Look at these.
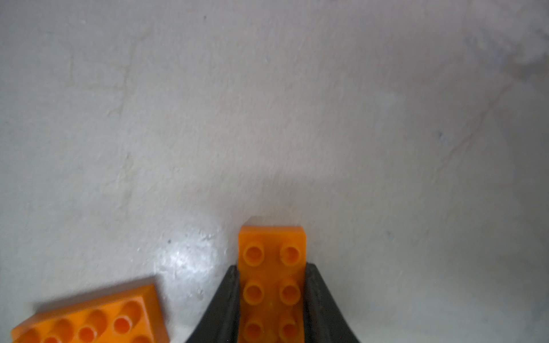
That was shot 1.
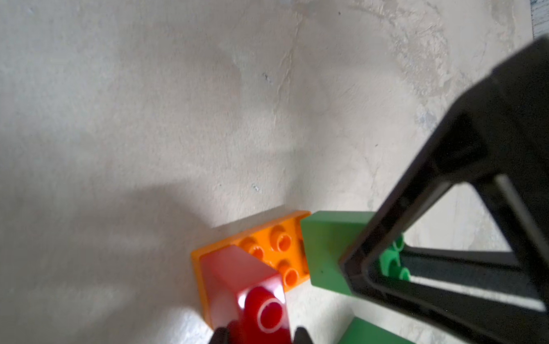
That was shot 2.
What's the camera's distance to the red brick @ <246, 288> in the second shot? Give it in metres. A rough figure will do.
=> 0.08
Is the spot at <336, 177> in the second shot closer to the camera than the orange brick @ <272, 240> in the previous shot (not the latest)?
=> no
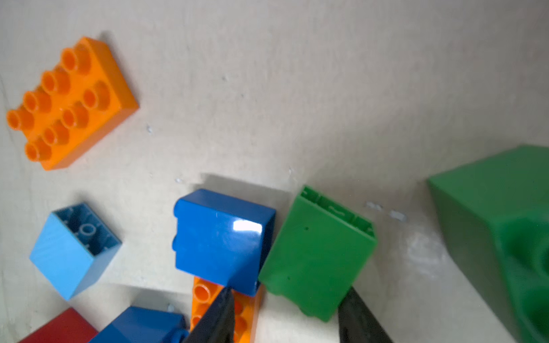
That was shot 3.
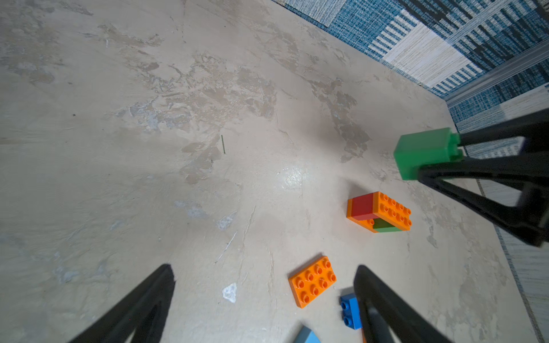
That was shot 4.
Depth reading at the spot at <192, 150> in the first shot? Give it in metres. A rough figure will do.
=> 0.10
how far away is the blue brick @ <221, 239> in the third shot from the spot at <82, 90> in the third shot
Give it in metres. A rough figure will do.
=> 0.08
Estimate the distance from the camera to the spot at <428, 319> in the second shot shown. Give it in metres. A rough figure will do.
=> 0.09
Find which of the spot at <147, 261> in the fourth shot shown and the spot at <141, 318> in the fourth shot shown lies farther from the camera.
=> spot at <147, 261> in the fourth shot shown
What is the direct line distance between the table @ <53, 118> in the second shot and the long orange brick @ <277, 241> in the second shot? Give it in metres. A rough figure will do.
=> 0.09
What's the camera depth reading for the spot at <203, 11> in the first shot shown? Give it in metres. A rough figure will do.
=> 0.09
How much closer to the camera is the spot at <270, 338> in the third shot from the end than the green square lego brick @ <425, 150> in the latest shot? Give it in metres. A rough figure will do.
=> 0.09
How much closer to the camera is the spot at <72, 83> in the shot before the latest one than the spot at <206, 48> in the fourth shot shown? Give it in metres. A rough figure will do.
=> 0.20
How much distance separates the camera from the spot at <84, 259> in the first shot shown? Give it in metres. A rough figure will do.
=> 0.10
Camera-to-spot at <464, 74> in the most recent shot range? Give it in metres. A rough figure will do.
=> 0.61
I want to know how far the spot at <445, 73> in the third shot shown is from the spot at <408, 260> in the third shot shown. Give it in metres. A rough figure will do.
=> 0.06
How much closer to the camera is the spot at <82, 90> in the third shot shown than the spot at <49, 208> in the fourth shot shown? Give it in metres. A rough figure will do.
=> 0.07
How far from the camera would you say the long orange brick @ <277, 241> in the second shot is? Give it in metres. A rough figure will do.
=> 0.13
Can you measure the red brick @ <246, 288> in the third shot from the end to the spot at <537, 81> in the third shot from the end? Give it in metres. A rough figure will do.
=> 0.08
